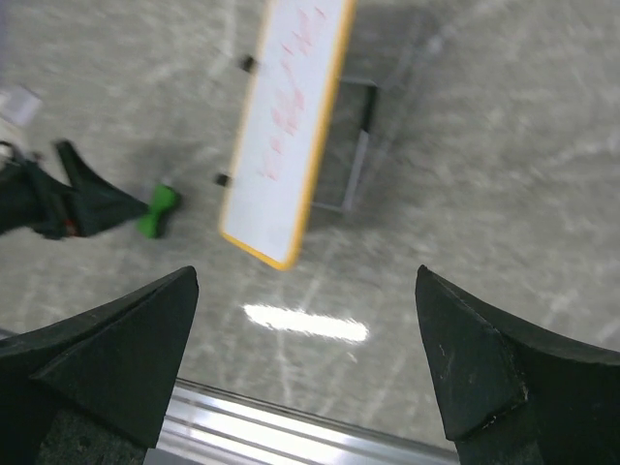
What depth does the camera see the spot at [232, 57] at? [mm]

500 mm.

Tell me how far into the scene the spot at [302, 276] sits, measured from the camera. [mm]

455 mm.

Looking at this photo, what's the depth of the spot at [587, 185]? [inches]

14.3 in.

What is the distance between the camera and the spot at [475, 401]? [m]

0.091 m.

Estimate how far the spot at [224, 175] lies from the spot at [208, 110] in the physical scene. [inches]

4.2 in.

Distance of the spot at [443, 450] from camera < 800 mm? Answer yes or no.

Yes.

